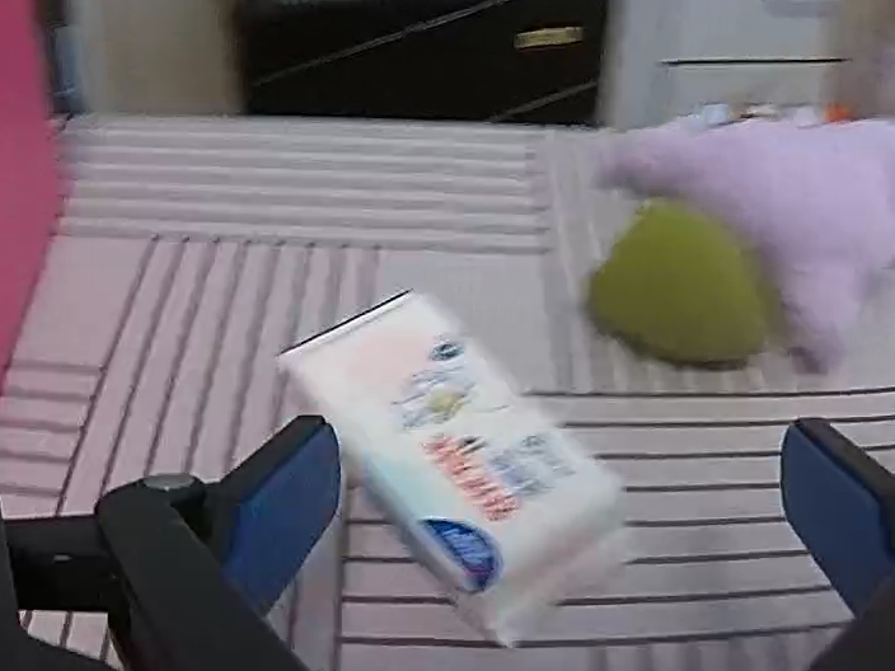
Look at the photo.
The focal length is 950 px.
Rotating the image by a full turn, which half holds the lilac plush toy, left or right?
Right
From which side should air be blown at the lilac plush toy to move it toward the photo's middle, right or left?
Right
